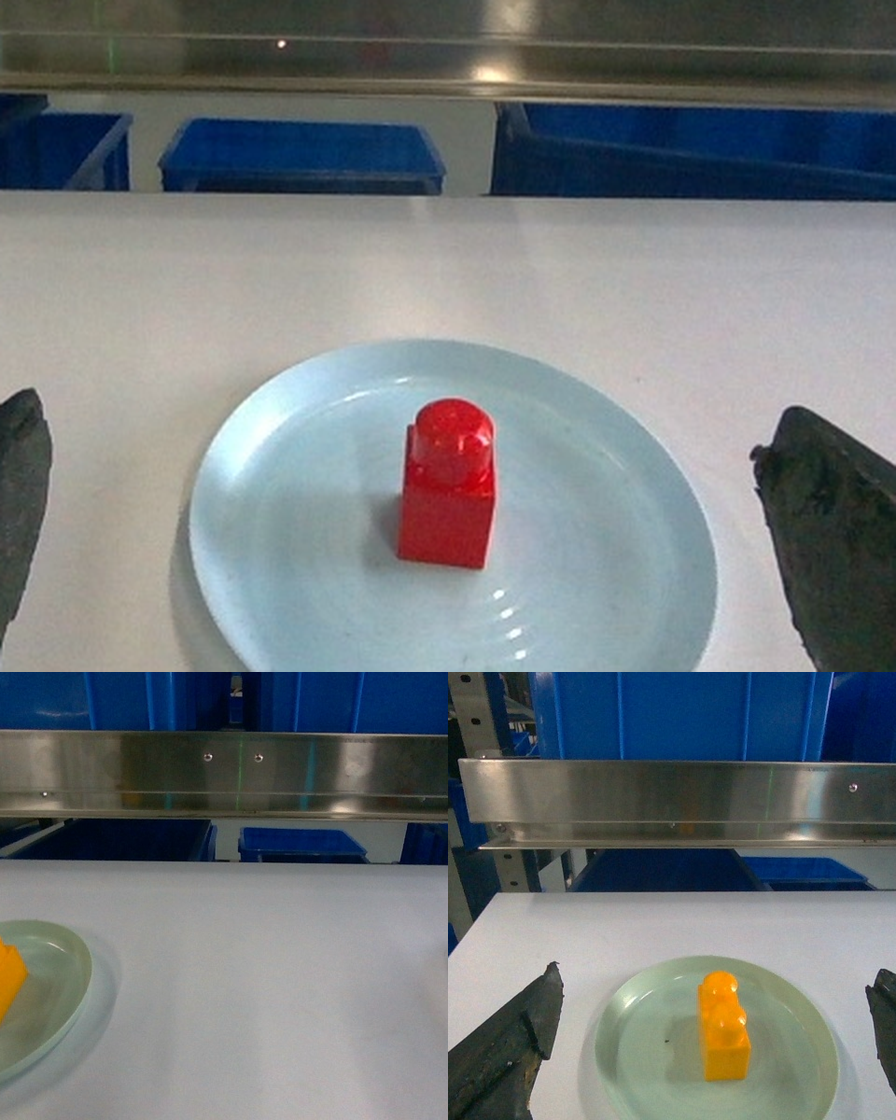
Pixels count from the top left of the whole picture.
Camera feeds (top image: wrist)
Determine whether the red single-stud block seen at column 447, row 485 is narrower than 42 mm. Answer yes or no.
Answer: Yes.
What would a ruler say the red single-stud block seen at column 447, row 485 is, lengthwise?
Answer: 61 mm.
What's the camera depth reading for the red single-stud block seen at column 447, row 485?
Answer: 291 mm.
